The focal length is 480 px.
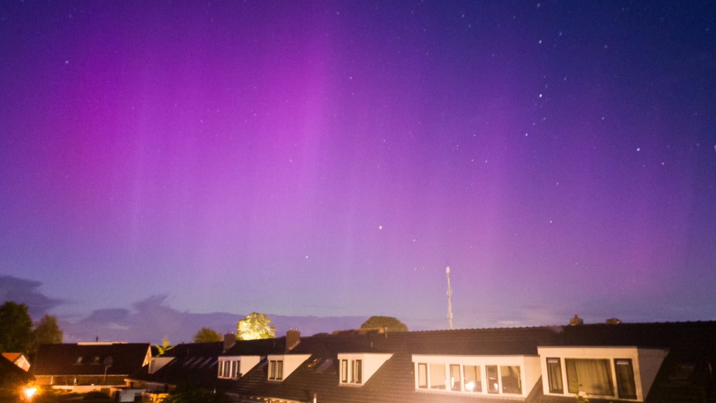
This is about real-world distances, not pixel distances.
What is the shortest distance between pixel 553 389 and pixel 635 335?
209 inches

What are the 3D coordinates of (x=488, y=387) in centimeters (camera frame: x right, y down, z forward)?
(645, 922, 2414)

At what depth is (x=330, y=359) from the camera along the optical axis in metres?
35.6

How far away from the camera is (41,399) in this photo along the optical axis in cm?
4099

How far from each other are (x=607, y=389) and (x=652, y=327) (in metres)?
5.17

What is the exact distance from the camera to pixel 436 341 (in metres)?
30.7

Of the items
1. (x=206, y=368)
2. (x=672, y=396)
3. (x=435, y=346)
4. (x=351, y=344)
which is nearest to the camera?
(x=672, y=396)

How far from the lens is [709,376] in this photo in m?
19.4

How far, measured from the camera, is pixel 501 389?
23667mm

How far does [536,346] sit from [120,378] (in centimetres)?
6522

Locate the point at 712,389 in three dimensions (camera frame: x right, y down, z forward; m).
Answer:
(13.51, 7.22, 18.86)

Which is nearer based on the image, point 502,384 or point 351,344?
point 502,384

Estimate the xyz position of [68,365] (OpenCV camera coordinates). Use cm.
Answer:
(-4253, 2419, 7020)

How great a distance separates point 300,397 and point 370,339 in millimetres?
6670

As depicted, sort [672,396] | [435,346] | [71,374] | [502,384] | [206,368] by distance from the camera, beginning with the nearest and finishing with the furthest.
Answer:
[672,396] → [502,384] → [435,346] → [206,368] → [71,374]

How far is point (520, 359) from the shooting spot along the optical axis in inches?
915

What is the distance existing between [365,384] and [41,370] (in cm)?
6203

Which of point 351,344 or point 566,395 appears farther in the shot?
point 351,344

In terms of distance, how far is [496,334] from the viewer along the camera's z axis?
2811 cm

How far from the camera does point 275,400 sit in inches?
1326

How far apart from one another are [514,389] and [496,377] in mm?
1025

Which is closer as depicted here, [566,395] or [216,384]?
[566,395]

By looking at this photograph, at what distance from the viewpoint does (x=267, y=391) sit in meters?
35.7
